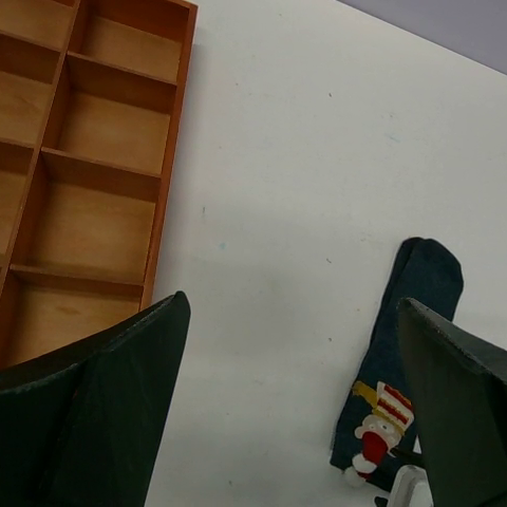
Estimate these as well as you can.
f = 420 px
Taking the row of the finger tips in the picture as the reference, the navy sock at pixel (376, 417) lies below it.
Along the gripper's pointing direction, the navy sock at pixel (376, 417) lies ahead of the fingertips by 0.043 metres.
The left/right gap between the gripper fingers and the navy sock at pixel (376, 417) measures 0.067 metres to the right.
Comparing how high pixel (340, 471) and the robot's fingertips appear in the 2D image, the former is lower.
